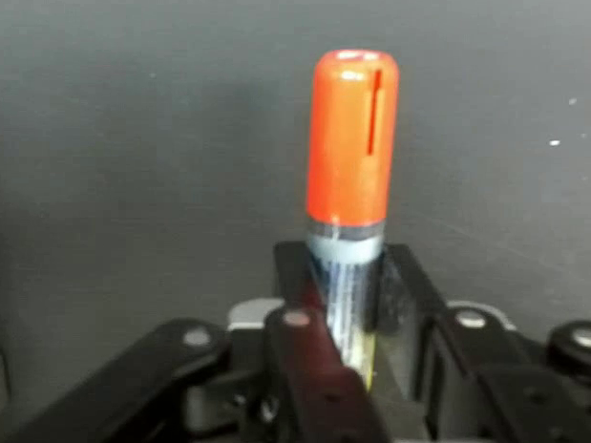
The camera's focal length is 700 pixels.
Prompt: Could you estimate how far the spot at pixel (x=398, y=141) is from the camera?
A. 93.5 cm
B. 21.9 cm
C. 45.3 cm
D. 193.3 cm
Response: B

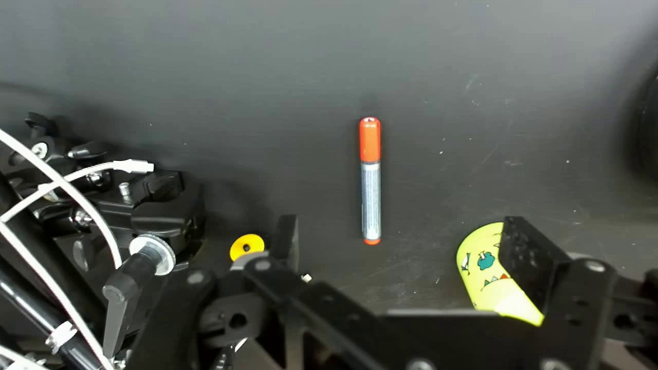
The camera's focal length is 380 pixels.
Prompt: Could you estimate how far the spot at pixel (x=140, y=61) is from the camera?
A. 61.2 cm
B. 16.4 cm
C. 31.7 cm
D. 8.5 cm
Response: C

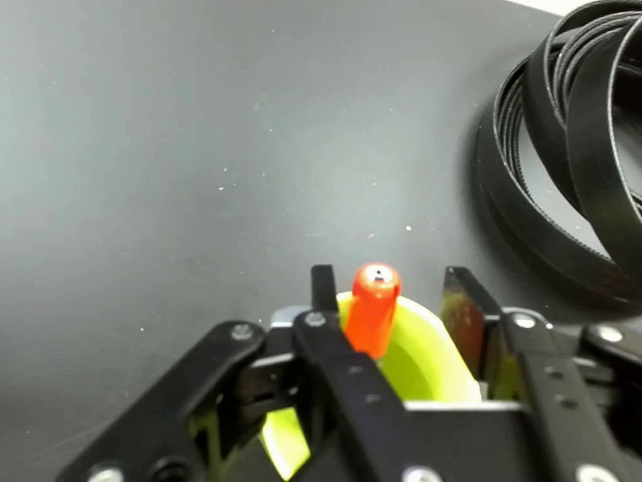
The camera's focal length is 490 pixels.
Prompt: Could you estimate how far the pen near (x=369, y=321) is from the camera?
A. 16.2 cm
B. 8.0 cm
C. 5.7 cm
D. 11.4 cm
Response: A

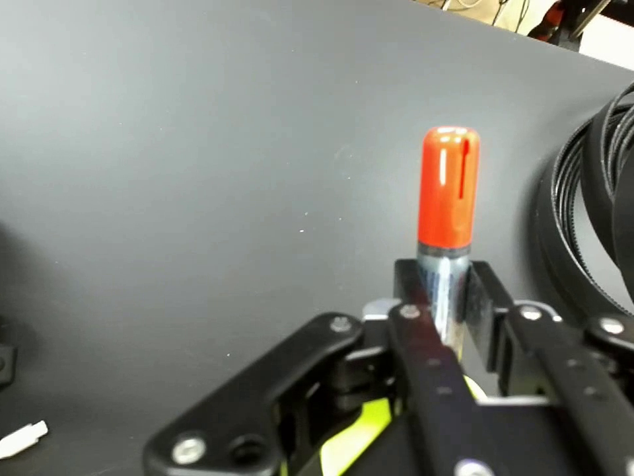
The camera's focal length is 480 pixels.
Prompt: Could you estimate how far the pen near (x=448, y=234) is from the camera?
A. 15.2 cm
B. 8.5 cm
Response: A

